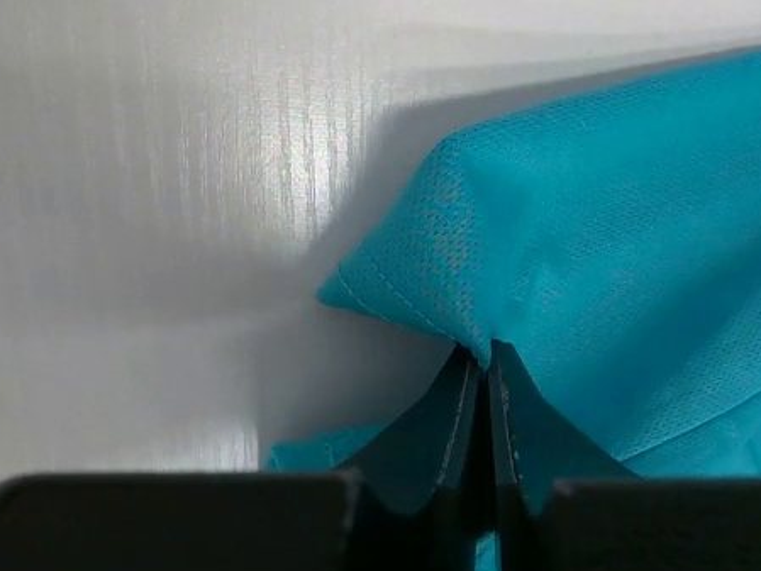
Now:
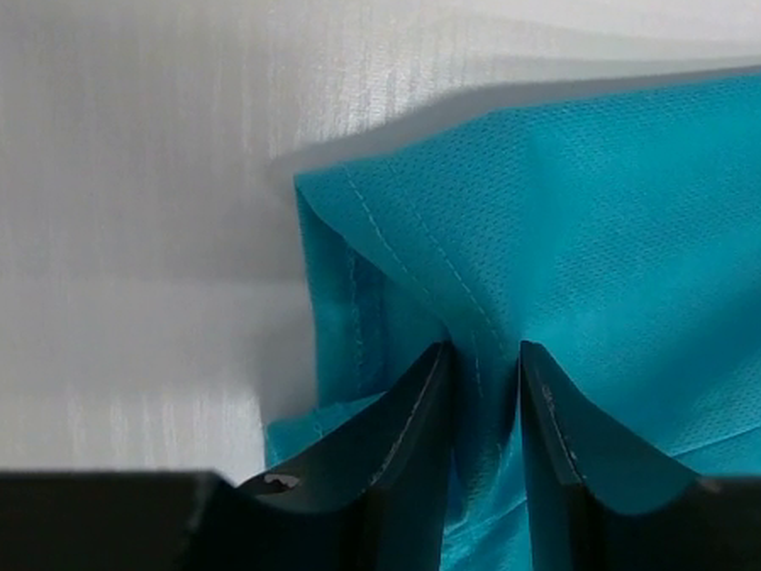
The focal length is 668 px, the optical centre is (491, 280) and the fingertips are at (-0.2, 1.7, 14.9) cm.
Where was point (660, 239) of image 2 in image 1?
[606, 238]
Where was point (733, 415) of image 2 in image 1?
[690, 408]
